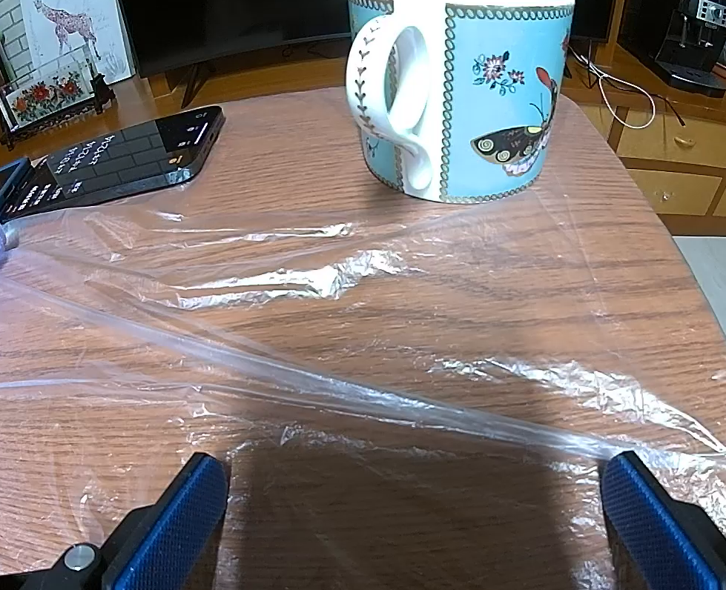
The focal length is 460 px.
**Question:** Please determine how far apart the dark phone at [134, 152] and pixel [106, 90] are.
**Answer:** 122.8 cm

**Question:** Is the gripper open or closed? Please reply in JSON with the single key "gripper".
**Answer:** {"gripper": "open"}

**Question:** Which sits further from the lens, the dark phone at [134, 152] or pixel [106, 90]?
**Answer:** Pixel [106, 90]

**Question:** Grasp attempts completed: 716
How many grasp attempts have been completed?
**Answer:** A total of 716 grasp attempts have been completed.

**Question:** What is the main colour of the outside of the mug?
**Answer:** Light blue

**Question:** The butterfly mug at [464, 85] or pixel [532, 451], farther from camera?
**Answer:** The butterfly mug at [464, 85]

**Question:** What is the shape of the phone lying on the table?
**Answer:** Rectangular with rounded corners

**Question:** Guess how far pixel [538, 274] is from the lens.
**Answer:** 14.6 cm

